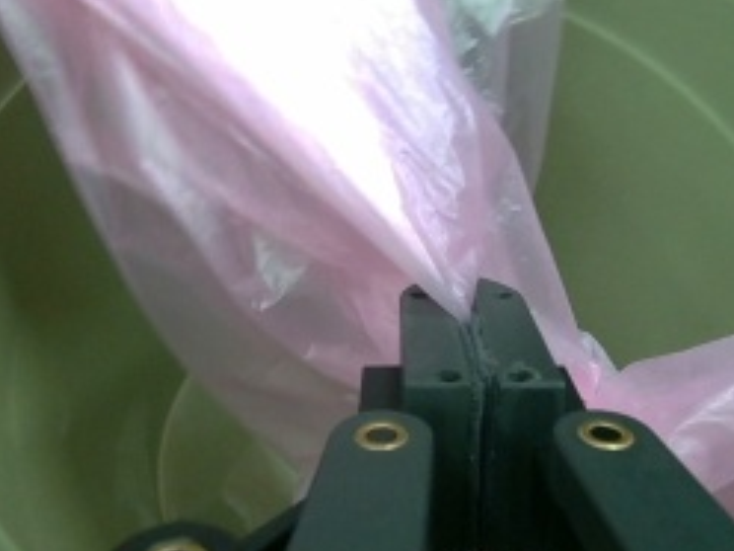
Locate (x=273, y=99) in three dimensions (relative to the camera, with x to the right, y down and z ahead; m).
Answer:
(-0.015, -0.028, 0.103)

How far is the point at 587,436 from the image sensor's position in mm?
68

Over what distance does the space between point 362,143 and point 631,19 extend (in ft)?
0.402

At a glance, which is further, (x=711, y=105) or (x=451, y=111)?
(x=711, y=105)

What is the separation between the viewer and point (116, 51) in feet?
0.352

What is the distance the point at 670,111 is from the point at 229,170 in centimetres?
13.6

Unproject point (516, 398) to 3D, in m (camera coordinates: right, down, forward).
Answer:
(0.018, 0.015, 0.077)

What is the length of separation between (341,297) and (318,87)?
0.038 m

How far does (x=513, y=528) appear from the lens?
80mm

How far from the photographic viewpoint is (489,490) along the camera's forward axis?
8.0 cm

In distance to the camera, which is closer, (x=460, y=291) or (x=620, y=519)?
(x=620, y=519)

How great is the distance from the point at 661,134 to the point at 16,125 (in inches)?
6.88

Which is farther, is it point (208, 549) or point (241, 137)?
point (241, 137)

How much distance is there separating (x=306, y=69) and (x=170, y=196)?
0.107 feet

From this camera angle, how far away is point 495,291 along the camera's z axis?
0.104m

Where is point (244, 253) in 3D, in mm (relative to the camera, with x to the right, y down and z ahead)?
(-22, -4, 121)

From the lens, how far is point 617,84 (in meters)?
0.193

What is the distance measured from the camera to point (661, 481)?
60 millimetres

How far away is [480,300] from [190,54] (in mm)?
59

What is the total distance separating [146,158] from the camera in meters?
0.112

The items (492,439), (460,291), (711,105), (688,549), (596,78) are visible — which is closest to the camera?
(688,549)

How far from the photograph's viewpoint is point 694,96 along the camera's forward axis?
0.178 metres

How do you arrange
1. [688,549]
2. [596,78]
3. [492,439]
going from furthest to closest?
[596,78]
[492,439]
[688,549]
